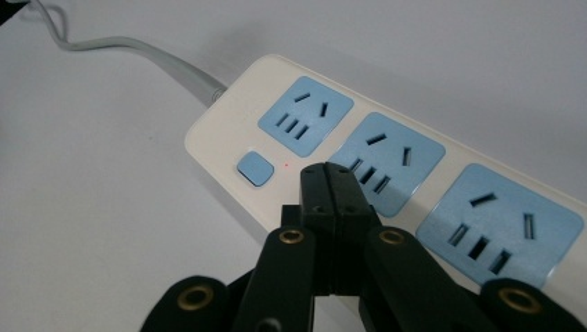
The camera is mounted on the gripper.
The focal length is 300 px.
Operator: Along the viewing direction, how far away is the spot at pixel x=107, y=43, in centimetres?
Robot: It's about 28.3 centimetres away.
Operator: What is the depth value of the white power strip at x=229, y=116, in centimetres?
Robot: That's 15.0 centimetres.
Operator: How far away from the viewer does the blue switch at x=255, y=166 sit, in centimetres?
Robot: Estimated at 13.1 centimetres.
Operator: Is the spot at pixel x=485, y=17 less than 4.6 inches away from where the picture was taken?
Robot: Nope.
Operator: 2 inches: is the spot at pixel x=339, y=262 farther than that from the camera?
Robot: Yep.
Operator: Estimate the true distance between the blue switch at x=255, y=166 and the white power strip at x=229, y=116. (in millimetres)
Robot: 35 millimetres
